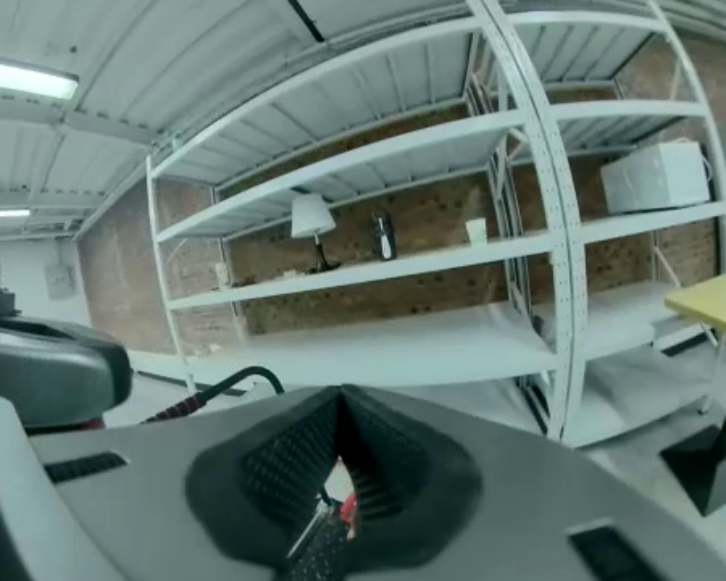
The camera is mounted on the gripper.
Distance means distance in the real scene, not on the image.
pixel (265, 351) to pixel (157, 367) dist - 238 centimetres.
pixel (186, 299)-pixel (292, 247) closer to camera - Pixel (186, 299).
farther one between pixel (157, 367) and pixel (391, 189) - Pixel (157, 367).
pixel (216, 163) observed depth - 132 centimetres.
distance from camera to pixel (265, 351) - 147 centimetres.
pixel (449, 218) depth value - 139 centimetres.
